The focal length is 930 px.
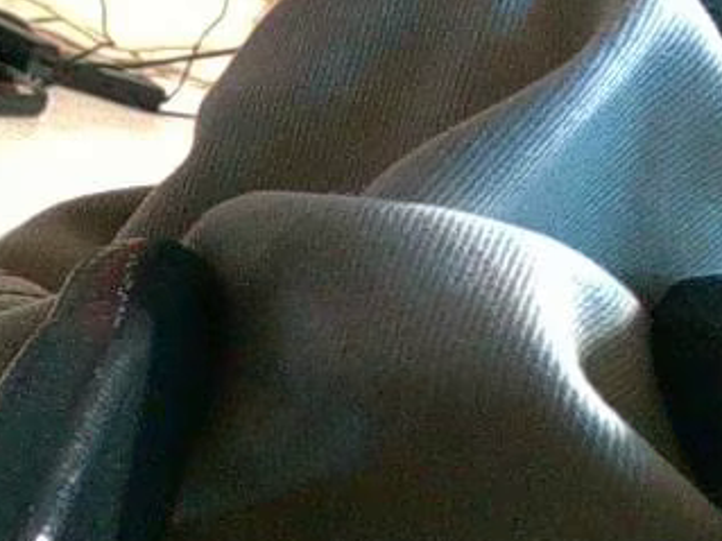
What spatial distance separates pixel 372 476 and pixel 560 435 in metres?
0.018

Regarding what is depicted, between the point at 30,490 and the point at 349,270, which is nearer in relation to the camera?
the point at 30,490

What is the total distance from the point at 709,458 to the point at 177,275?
0.052 meters

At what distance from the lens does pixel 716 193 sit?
9.8 centimetres

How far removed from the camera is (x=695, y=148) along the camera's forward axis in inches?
3.78

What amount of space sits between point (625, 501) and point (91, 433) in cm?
4.1

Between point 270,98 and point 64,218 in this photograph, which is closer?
point 270,98

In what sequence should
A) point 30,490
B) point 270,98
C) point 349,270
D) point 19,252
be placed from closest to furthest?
point 30,490 → point 349,270 → point 270,98 → point 19,252

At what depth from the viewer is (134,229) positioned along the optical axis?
0.117 metres

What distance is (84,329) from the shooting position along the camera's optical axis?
0.256 feet

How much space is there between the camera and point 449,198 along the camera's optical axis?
0.280 feet

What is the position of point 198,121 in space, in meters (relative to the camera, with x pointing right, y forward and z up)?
(-0.021, 0.115, 0.019)

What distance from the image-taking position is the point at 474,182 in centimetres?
8.6

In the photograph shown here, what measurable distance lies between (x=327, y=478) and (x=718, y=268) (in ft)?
0.160

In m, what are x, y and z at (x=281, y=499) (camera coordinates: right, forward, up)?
(-0.007, 0.087, -0.021)

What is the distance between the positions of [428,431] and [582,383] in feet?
0.044

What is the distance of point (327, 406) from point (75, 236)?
2.68 inches

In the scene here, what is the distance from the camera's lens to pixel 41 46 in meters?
0.808

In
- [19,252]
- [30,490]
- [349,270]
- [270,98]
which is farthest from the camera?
[19,252]

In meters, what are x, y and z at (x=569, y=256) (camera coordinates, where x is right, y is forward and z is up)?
(0.019, 0.086, 0.001)

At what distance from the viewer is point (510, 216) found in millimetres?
87

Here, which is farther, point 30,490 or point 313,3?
point 313,3

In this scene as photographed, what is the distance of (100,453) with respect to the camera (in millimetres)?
68
